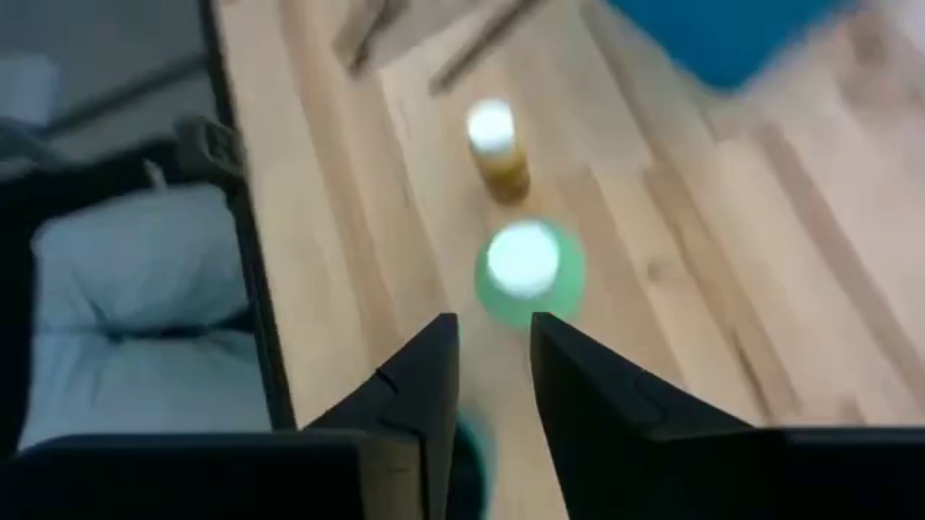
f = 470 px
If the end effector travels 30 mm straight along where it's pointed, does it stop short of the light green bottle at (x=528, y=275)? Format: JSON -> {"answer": true}
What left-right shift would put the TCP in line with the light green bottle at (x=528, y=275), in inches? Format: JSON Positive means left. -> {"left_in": -0.6}
